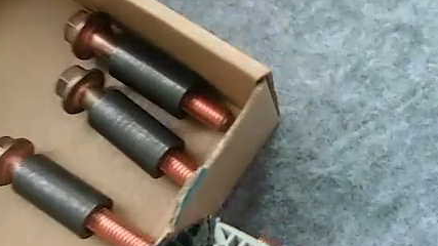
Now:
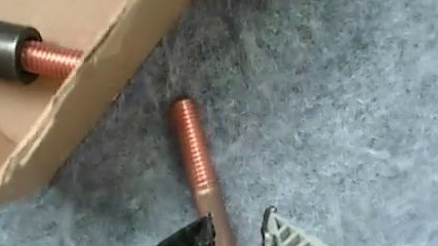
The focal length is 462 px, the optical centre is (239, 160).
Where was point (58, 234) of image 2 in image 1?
out of view
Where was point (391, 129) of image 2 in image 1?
out of view
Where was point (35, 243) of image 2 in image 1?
out of view
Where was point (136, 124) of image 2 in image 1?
out of view
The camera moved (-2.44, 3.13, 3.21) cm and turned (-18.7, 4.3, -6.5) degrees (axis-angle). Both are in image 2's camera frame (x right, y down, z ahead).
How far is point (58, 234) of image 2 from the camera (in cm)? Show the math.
Same point in image 1: out of view, so can't triangulate
Depth ≈ 16.7 cm
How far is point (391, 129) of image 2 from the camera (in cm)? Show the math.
Same point in image 1: out of view, so can't triangulate
Depth ≈ 15.0 cm
